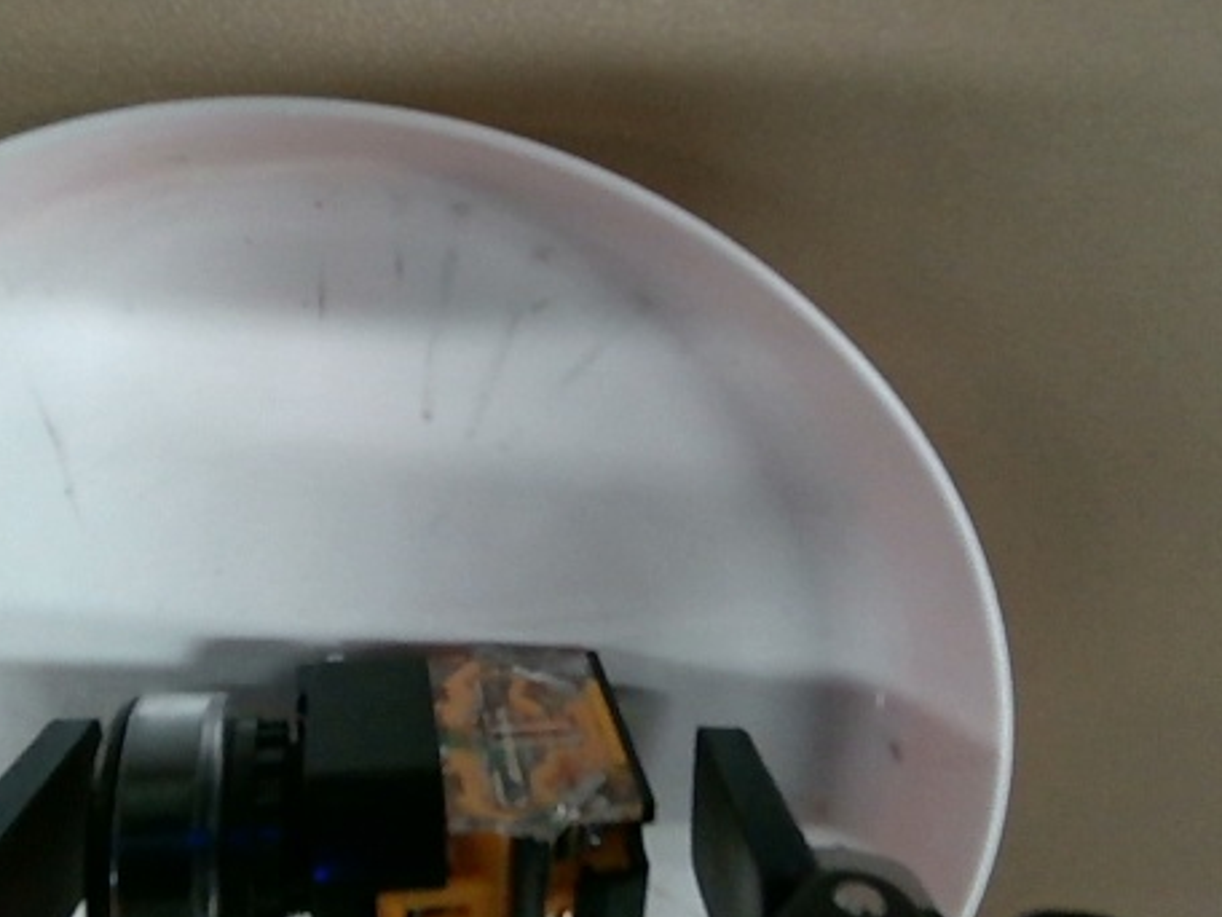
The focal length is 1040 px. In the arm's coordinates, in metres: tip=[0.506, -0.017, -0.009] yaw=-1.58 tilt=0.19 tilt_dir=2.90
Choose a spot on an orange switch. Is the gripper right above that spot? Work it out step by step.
Orange switch: at (419, 816)
Spot straight below the gripper: (410, 755)
Gap right in the picture ≈ 0.005 m
Gap up in the picture ≈ 0.020 m (as if seen from straight overhead; perspective puts the point's pixel below the landing spot)
Picture right, in the arm's axes = (cos(yaw), sin(yaw)) = (cos(-1.58), sin(-1.58)) = (-0.009, -1.000)
Picture up, in the arm's axes = (-sin(yaw), cos(yaw)) = (1.000, -0.009)
Move = gap right × picture right + gap up × picture up = 0.005 × (-0.009, -1.000) + 0.020 × (1.000, -0.009) = (0.020, -0.005) m
New position = tip + move = (0.506, -0.017) + (0.020, -0.005) = (0.526, -0.022) m
Length of the move = √(0.020² + (-0.005)²) = 0.021 m
Lined up (within 0.02 m)? 0.021 ≥ 0.02, so no
